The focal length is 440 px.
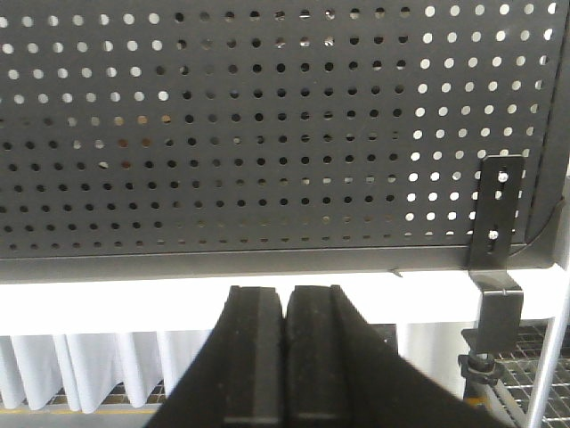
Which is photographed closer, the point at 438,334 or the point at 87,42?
the point at 87,42

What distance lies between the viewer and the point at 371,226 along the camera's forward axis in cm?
34.0

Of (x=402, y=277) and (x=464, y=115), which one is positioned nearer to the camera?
(x=464, y=115)

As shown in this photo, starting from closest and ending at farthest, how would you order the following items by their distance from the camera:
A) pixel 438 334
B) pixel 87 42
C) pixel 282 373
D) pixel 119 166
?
pixel 282 373
pixel 87 42
pixel 119 166
pixel 438 334

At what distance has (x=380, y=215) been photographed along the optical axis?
33.6cm

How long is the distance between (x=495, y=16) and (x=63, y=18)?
0.276 m

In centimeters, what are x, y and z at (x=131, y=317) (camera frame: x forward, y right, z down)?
(33.3, -11.4, 8.9)

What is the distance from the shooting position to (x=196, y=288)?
34.6cm

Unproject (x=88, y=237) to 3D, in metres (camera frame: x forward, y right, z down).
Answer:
(0.344, -0.151, 0.030)

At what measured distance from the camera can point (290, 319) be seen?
0.095m

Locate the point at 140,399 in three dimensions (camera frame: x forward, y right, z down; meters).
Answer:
(1.245, -0.399, 0.560)

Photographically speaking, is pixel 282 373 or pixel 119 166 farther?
pixel 119 166

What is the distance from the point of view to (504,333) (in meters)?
0.332

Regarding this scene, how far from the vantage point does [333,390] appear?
0.074m

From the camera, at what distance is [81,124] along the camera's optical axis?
0.311 meters

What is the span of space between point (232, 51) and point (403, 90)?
11.8 cm

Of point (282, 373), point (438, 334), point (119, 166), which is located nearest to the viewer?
point (282, 373)

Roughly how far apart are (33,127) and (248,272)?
0.188m

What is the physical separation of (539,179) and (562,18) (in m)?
0.109

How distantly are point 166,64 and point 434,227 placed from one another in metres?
0.228

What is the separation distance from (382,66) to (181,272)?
8.57 inches

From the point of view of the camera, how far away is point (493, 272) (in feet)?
1.128

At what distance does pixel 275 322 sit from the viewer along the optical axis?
0.310 feet
